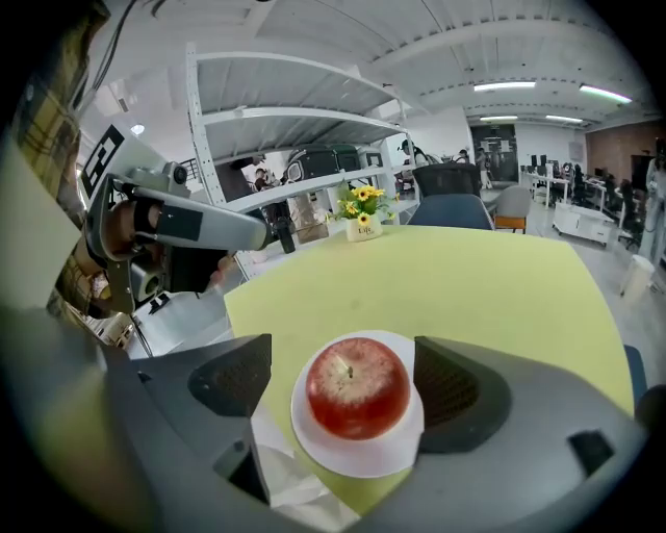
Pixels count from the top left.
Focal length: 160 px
Say the depth of the red apple located at (358, 387).

81 mm

Say the depth of the point at (457, 136).

3187 mm

Say the depth of the point at (247, 134).

710 mm

Say the depth of the point at (415, 132).

3911 mm

